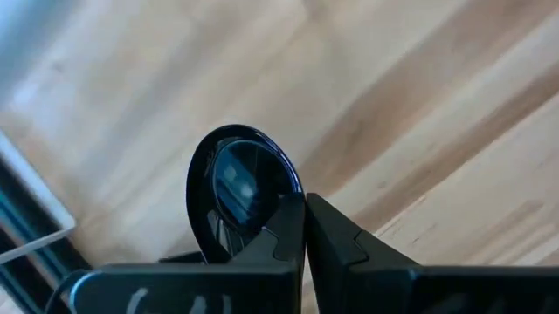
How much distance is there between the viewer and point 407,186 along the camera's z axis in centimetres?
21.3

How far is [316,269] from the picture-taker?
85 millimetres

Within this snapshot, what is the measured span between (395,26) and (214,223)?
0.185m

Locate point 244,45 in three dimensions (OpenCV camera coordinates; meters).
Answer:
(-0.030, -0.090, 0.224)

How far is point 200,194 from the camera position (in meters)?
0.138

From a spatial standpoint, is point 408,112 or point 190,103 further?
point 190,103

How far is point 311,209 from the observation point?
0.089 metres

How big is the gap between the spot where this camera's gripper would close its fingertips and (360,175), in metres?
0.121

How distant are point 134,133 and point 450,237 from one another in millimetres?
273

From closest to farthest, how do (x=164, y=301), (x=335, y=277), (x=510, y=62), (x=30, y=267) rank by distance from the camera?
(x=164, y=301) → (x=335, y=277) → (x=510, y=62) → (x=30, y=267)

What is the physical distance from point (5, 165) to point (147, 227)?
157 millimetres

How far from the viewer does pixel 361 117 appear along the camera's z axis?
0.214m

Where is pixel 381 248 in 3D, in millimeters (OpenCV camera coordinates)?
(23, 21, 65)

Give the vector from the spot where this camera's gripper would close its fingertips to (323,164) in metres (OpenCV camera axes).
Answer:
(0.023, -0.015, 0.113)

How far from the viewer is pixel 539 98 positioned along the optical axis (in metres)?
0.192

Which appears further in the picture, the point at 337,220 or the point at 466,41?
the point at 466,41

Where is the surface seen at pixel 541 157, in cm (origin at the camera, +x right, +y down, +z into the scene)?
(18.2, -0.1, 19.6)

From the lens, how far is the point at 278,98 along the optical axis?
0.735 ft

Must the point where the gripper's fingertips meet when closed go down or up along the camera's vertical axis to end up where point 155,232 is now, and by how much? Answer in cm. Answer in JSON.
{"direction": "down", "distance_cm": 4.8}

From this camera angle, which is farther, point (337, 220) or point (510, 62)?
point (510, 62)

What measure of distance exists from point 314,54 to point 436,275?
20.4cm

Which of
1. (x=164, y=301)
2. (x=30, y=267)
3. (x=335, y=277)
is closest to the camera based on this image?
(x=164, y=301)

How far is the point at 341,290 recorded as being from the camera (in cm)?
6.4

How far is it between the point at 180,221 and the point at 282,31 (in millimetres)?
182

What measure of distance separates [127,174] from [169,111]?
7.2 centimetres

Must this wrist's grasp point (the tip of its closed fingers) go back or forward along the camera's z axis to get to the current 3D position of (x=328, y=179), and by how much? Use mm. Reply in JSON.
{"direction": "forward", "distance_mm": 114}

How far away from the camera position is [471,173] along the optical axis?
8.06 inches
